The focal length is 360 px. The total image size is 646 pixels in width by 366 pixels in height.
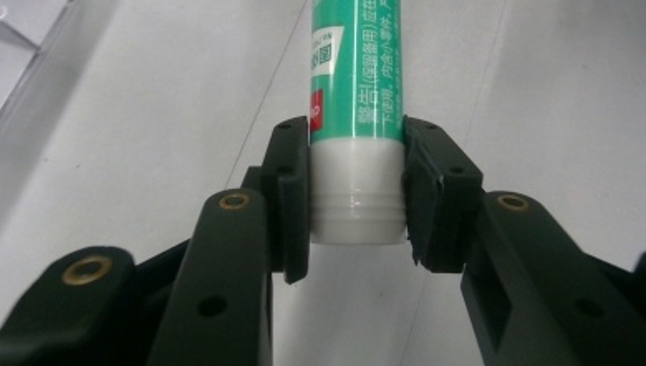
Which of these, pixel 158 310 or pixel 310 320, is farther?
pixel 310 320

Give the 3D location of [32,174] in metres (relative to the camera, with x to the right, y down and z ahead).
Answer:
(-0.122, -0.003, 0.152)

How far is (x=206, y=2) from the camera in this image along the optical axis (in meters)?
0.170

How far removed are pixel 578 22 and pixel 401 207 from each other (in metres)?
0.165

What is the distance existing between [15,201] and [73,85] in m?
0.055

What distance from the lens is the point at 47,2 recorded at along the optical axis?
16.5cm

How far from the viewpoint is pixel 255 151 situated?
0.157 meters

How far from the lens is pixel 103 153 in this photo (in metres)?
0.155

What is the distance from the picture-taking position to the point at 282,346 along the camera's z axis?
14.1 centimetres

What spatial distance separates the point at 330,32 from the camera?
0.086m

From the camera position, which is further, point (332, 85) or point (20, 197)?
point (20, 197)

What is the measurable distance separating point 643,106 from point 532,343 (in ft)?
0.574

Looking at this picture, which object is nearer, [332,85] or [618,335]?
[618,335]

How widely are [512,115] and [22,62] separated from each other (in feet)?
0.724

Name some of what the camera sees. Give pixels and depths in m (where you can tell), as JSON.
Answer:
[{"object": "glue stick", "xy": [355, 58], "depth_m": 0.083}, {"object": "clear box", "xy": [12, 58]}, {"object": "bench", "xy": [560, 83], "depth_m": 0.167}]

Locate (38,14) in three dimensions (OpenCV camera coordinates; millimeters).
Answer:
(-128, -76, 164)

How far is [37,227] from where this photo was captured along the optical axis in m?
0.148

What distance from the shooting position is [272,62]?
165 millimetres
